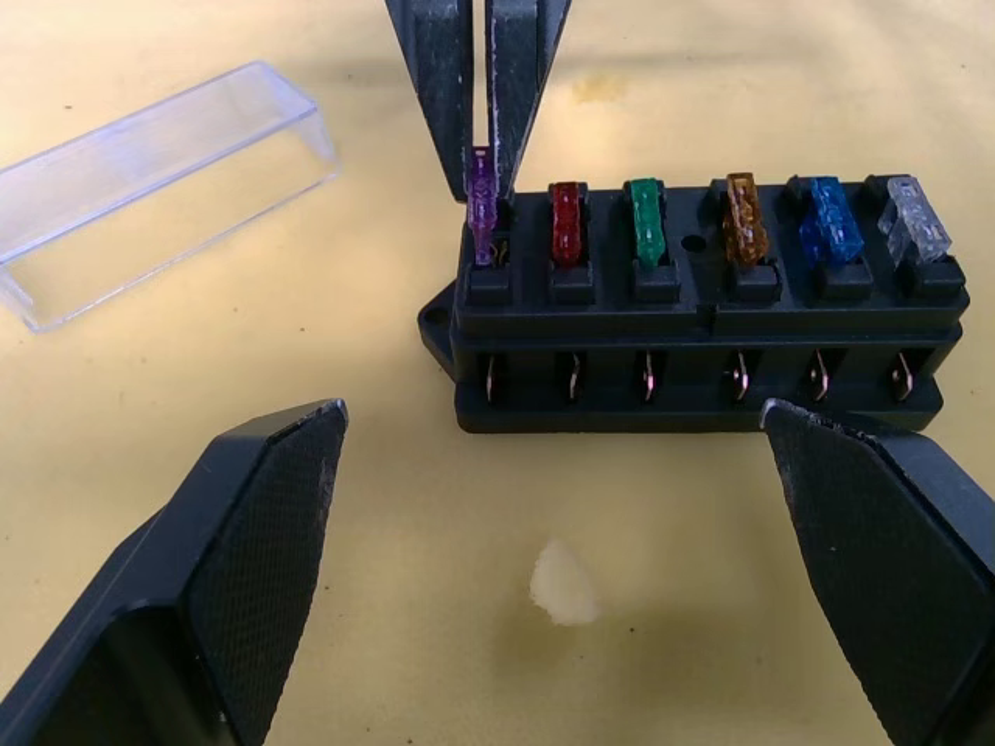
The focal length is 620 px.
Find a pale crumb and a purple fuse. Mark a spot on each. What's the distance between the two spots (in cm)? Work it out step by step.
Pale crumb: at (563, 580), depth ≈ 10.8 cm
Purple fuse: at (484, 204), depth ≈ 11.0 cm
Gap across the image ≈ 6.8 cm
Depth gap = 11.0 - 10.8 = 0.2 cm
Straight-line distance = sqrt(gap across the image^2 + depth gap^2) = sqrt(6.8^2 + 0.2^2) = 6.8 cm
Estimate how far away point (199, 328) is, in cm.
14.7
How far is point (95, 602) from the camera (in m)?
0.057
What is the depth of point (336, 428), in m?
0.099
